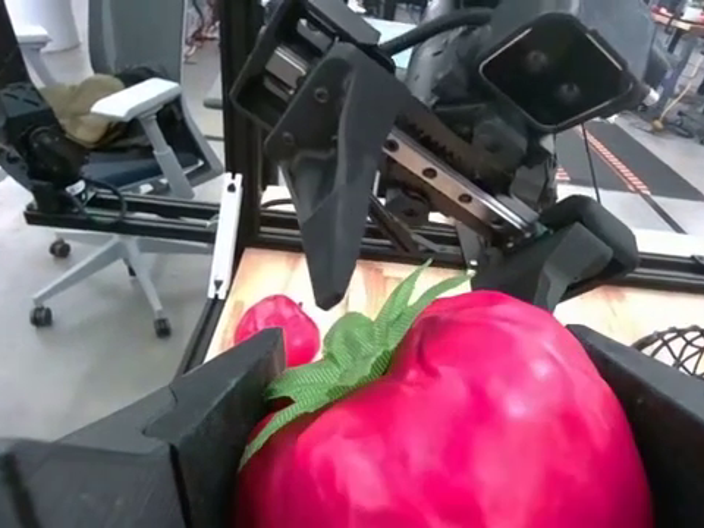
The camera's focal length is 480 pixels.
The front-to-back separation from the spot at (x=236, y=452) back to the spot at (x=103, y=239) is 1.743 m.
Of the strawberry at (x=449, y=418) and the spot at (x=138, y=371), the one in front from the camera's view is the strawberry at (x=449, y=418).
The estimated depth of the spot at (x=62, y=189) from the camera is 0.608 m.
